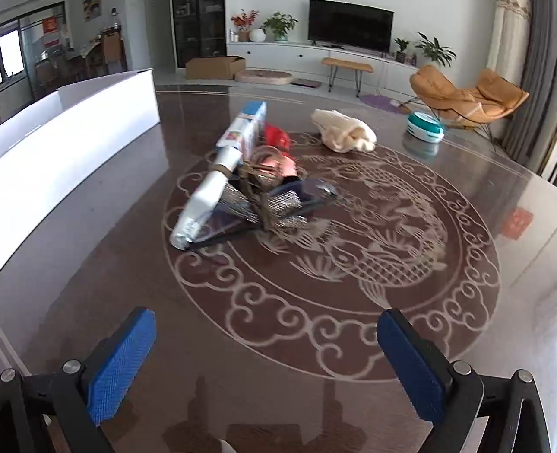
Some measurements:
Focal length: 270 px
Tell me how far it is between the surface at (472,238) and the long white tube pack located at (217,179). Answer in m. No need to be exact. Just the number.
0.3
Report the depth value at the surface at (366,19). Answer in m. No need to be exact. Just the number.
2.0
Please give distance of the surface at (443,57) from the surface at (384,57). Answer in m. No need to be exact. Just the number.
0.7
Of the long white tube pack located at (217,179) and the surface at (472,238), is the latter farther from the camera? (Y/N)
Y
